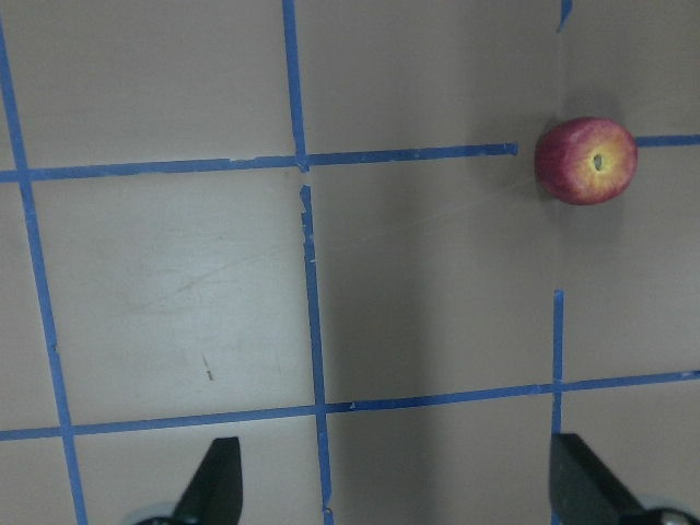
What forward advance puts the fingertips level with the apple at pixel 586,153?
0.267 m
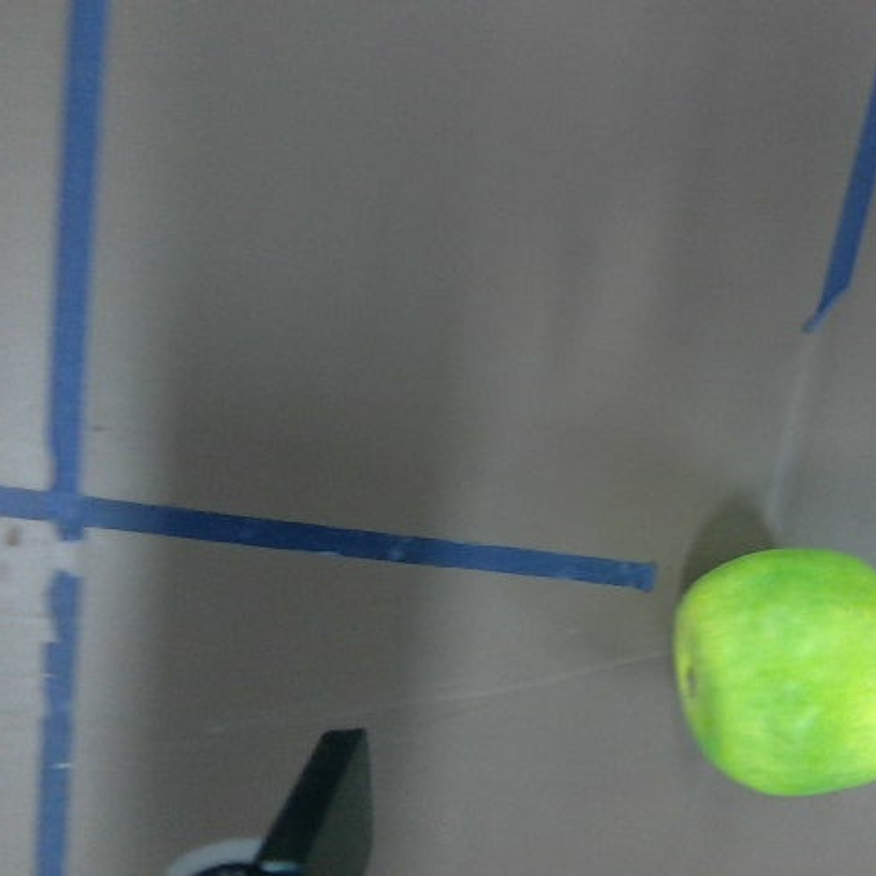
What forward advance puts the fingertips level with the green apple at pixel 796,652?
0.082 m
